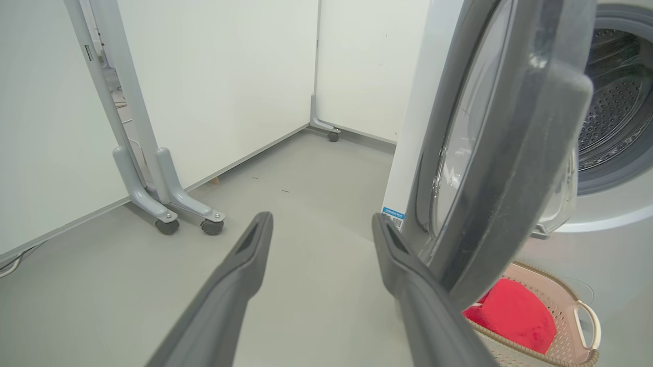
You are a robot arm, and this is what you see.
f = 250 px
Prompt: Depth estimate for the point at (515, 293), please. Give it in centimetres. Leave out the unit.
Response: 48.9

Prompt: Depth estimate for the point at (378, 57), please. Give it in centimetres. Leave out the unit.
Response: 99.3

Prompt: Depth estimate for the point at (107, 26), please. Give it in centimetres. Leave out the unit.
Response: 49.9

Prompt: Depth estimate for the point at (200, 47), please. Give it in centimetres. Leave out the unit.
Response: 67.7

